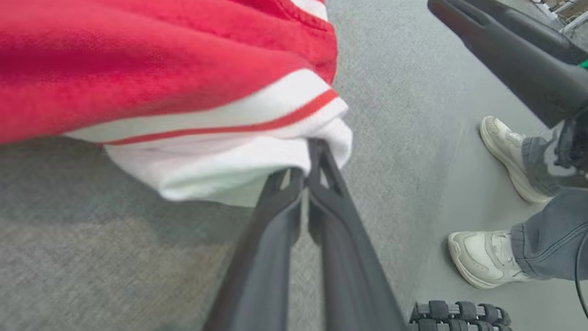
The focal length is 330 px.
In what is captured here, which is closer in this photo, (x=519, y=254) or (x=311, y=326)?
(x=311, y=326)

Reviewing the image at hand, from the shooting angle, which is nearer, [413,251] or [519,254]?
[413,251]

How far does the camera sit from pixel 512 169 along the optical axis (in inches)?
33.24

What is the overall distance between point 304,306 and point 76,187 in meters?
0.101

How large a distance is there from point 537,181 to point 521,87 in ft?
2.671

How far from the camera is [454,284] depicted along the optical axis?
620 mm

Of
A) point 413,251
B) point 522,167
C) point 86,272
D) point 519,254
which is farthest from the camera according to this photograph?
point 522,167

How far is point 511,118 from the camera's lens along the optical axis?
1043 mm

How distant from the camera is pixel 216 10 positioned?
118mm

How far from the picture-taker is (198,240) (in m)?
0.137

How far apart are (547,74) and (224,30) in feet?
0.447

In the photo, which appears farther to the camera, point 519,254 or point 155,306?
point 519,254

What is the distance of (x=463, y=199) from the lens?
743 millimetres

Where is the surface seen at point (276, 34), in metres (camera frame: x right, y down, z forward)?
(-0.007, -0.051, 0.123)

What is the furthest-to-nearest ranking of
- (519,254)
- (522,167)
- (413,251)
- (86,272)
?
(522,167) > (519,254) > (413,251) > (86,272)

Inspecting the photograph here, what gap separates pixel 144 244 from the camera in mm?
129

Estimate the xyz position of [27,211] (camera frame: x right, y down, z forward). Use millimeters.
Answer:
(-91, 16, 111)

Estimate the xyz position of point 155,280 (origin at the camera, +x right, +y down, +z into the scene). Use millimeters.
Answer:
(-51, 42, 124)

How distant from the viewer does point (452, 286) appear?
24.25 inches

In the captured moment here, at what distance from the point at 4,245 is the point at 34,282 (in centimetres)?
1.5

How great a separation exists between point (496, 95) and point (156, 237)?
1.246 meters

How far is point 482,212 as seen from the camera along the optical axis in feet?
2.462

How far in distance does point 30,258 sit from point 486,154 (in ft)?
3.219
